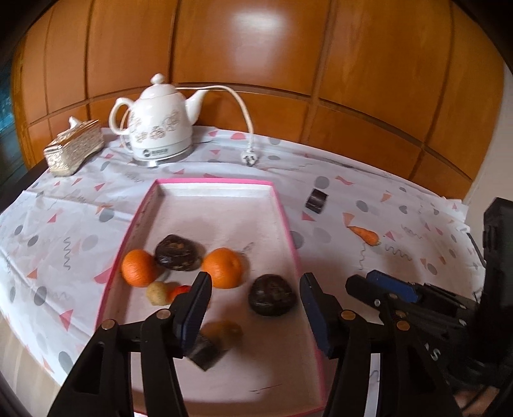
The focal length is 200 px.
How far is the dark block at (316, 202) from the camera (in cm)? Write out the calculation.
Real size: about 3.6 cm
Edge pixels: (312, 211), (322, 191)
Size in the image = sqrt((322 - 312)^2 + (211 - 191)^2) = 22 px
Distance = focal length * real size / size in the image = 200 * 3.6 / 22 = 32.7 cm
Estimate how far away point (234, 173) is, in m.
0.343
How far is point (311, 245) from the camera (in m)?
0.257
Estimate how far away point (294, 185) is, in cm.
34.6
